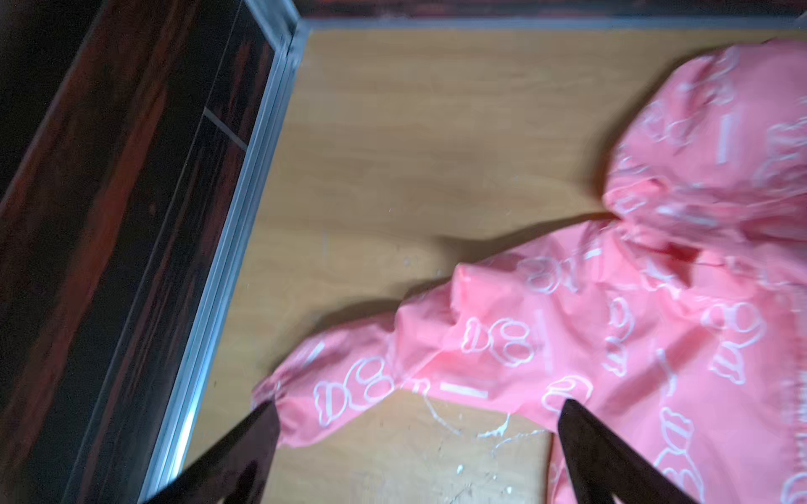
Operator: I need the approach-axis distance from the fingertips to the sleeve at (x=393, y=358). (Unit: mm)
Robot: about 138 mm
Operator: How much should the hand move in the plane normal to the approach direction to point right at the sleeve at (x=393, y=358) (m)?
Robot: left 0.013 m and down 0.122 m
